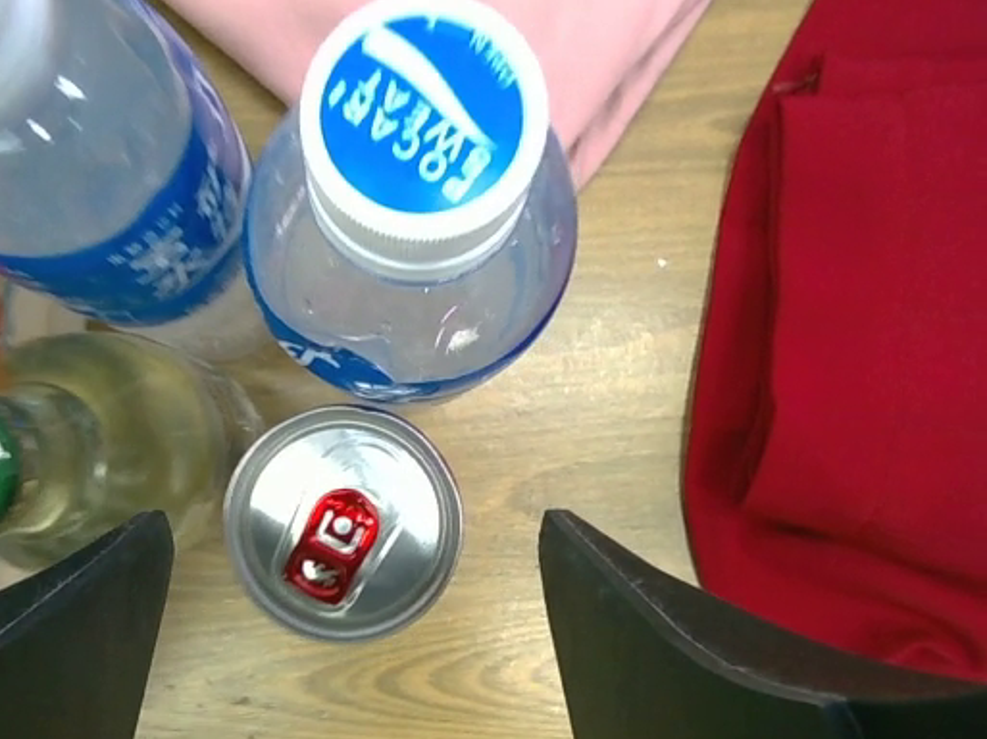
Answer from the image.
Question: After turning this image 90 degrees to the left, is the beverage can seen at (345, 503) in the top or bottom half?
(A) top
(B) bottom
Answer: (B)

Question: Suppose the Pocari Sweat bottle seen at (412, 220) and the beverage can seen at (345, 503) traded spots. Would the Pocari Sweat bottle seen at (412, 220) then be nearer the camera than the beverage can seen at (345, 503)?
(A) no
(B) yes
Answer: (A)

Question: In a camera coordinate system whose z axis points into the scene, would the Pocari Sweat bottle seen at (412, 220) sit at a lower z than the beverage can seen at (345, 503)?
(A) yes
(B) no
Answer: (A)

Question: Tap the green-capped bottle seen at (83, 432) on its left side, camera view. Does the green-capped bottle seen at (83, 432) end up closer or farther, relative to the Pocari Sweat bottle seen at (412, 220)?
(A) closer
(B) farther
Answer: (A)

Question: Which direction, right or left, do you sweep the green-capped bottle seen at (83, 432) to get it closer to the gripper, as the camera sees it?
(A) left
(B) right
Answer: (B)

